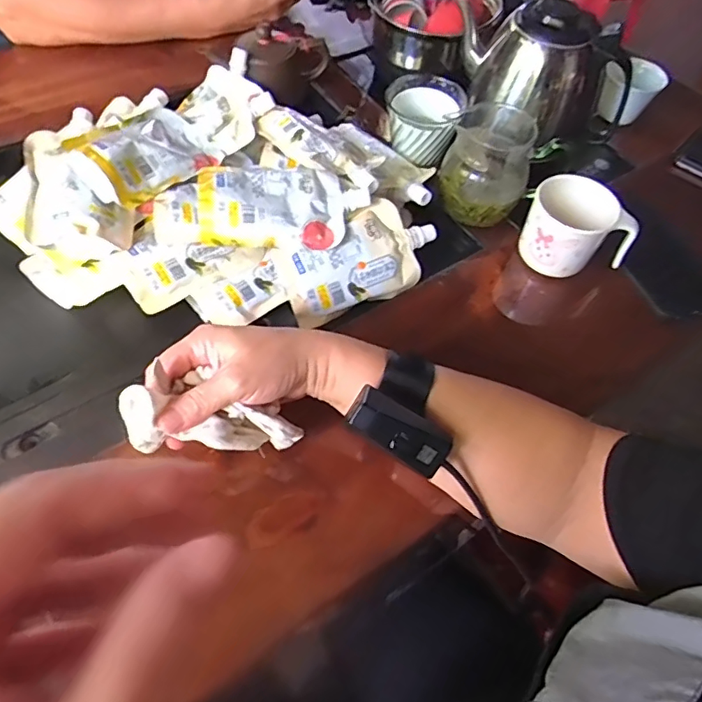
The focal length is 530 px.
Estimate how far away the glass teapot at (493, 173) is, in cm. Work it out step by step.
Endpoints: (486, 102), (486, 227)
True span ≈ 12.8 cm
Apparent span = 227 - 102 = 125 px
Depth = focal length * true span / apparent span = 530 * 12.8 / 125 = 54.3 cm
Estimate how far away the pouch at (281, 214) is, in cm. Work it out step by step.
Endpoints: (197, 206), (349, 209)
True span ≈ 13.7 cm
Apparent span = sqrt((349 - 197)^2 + (209 - 206)^2) = 152 px
Depth = focal length * true span / apparent span = 530 * 13.7 / 152 = 47.8 cm
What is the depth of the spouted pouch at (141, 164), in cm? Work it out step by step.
Endpoints: (63, 144), (218, 162)
True span ≈ 14.5 cm
Apparent span = sqrt((218 - 63)^2 + (162 - 144)^2) = 156 px
Depth = focal length * true span / apparent span = 530 * 14.5 / 156 = 49.3 cm
